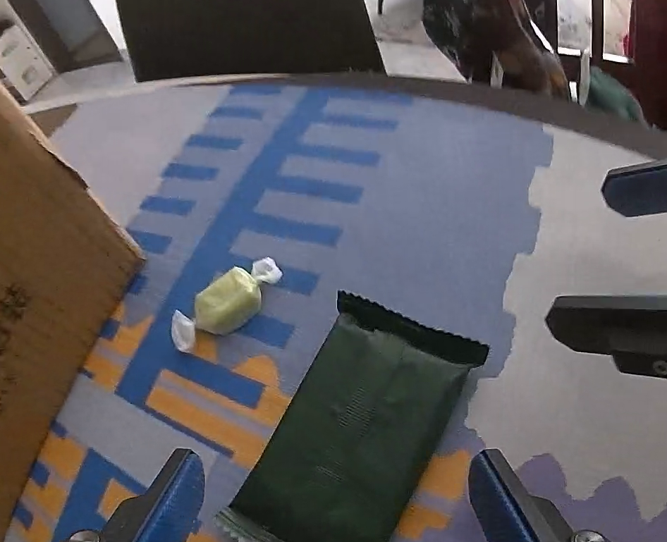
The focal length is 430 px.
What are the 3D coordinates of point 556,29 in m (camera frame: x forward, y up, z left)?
(0.383, 0.280, -0.241)

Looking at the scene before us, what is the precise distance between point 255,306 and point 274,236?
3.6 centimetres

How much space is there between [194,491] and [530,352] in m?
0.11

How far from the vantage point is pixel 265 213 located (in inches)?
7.56

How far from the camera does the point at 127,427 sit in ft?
0.49

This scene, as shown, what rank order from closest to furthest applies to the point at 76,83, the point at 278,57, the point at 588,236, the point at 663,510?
the point at 663,510
the point at 588,236
the point at 278,57
the point at 76,83

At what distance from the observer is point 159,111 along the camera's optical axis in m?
0.27

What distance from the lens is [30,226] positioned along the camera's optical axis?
0.13 m

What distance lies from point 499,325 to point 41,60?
3692mm

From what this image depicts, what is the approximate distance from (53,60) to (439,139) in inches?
142.01

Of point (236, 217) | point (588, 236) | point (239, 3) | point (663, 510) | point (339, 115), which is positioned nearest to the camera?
point (663, 510)

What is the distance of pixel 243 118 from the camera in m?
0.24

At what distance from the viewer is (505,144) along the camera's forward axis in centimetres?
18.9

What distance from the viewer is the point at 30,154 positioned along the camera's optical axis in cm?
11.9

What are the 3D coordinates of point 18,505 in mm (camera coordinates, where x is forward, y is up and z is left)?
(138, -100, 148)

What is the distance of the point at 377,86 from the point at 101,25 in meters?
2.68

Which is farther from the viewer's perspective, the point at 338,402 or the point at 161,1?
the point at 161,1

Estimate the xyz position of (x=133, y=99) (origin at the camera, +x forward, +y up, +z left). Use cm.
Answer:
(29.6, 14.0, 15.3)

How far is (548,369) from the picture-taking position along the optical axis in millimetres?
130

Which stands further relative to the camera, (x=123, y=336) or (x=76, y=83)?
(x=76, y=83)

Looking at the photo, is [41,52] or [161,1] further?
[41,52]

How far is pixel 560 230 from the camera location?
158mm

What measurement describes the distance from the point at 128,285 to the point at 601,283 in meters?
0.20
